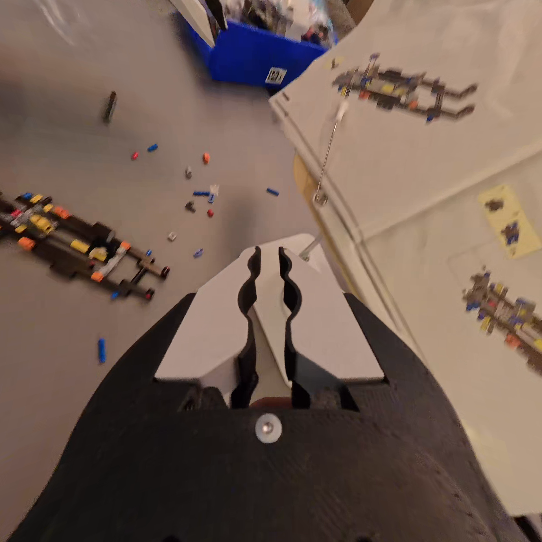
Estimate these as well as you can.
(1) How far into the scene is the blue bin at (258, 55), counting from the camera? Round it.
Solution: I'd say 0.42 metres.
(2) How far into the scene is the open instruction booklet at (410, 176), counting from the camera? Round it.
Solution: I'd say 0.18 metres.
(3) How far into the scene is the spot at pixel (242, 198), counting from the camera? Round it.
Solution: I'd say 0.39 metres.
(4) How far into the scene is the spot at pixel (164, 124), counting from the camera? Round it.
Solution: I'd say 0.37 metres.
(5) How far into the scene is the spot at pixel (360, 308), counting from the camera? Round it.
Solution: I'd say 0.09 metres.
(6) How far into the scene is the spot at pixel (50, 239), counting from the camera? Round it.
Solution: I'd say 0.26 metres.
